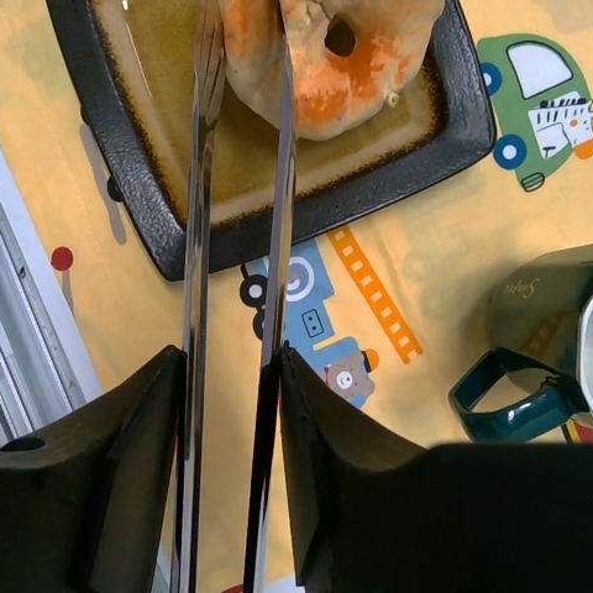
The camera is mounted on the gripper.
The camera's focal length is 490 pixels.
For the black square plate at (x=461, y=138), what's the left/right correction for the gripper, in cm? 11.4 cm right.
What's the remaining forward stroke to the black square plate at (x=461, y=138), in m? 0.142 m.
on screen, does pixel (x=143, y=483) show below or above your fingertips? Below.
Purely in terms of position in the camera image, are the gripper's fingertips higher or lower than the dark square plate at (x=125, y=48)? Lower.
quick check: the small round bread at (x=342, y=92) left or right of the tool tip Right.
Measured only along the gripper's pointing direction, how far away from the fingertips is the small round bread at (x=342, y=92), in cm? 12.0 cm.
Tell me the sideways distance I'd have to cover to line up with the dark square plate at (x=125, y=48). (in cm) 6.5 cm left.
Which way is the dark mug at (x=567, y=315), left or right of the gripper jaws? Right.
